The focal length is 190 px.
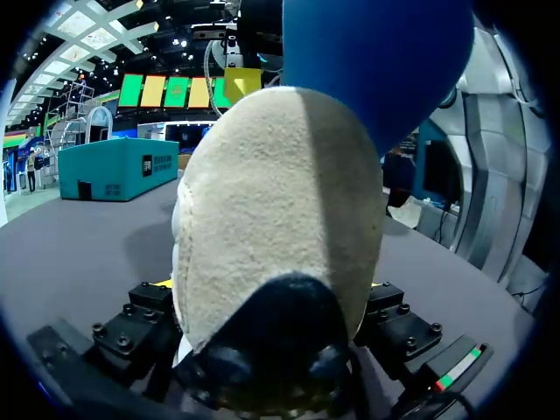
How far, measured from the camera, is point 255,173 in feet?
0.161

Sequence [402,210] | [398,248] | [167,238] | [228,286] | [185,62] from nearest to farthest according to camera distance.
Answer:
1. [228,286]
2. [167,238]
3. [398,248]
4. [402,210]
5. [185,62]

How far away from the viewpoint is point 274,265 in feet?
0.153

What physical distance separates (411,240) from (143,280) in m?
0.381

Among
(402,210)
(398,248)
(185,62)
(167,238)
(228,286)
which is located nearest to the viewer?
(228,286)

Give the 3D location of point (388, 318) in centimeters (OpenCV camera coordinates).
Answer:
(4.5, 4.3, 5.3)

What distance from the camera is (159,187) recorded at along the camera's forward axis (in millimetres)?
469

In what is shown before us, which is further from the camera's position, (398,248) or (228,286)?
(398,248)

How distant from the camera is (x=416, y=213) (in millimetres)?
1530

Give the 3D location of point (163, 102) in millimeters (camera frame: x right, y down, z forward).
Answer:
(-2879, -2773, 3591)

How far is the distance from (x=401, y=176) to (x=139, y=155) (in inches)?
158.98

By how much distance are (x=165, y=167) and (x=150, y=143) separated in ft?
0.452

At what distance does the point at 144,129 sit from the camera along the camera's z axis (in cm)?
370.1

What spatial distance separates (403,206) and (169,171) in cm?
228.3

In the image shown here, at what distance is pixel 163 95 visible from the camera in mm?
3525

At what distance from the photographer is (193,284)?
0.153 feet

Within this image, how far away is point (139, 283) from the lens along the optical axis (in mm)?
118

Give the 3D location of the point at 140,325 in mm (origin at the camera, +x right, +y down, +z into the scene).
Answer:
(-48, 41, 43)

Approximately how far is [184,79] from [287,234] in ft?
17.808

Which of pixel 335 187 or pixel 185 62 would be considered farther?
pixel 185 62

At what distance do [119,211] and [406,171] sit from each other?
401.3cm

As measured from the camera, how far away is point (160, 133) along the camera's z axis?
3865 mm

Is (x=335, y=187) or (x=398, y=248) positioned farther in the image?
(x=398, y=248)
